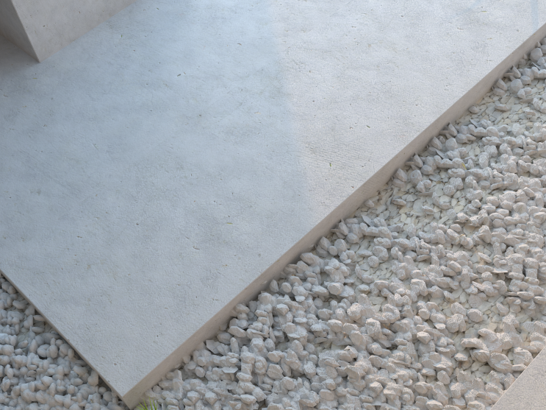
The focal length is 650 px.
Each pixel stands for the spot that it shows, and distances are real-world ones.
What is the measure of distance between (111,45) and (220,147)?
91 cm

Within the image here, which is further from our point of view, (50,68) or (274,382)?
(50,68)

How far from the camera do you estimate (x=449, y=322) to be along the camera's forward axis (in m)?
2.14

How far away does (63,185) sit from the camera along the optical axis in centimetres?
258

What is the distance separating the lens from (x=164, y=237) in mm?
2360

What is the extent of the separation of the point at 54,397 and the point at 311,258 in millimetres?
998

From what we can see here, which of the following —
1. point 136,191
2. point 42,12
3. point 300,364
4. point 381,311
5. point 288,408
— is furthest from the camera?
point 42,12

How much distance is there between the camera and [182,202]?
2.46 metres

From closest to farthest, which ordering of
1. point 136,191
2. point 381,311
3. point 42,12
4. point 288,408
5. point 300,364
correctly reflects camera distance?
point 288,408, point 300,364, point 381,311, point 136,191, point 42,12

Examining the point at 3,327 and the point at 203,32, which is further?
the point at 203,32

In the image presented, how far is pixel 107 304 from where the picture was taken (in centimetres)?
219

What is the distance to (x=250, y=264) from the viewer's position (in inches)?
88.5

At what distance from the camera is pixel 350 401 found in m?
1.97

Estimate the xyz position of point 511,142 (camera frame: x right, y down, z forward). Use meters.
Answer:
(0.92, -0.24, 2.61)

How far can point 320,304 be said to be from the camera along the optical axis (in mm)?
2234

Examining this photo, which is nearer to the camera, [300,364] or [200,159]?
[300,364]

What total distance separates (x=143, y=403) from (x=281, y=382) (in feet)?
1.52

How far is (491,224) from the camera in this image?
94.4 inches

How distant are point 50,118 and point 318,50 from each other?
1.21 metres

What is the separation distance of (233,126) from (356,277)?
84 centimetres

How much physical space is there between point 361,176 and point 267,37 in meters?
0.94

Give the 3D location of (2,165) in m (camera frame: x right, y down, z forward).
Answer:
(-1.12, -0.16, 2.69)

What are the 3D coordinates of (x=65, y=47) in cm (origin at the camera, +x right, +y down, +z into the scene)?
(-99, -74, 317)
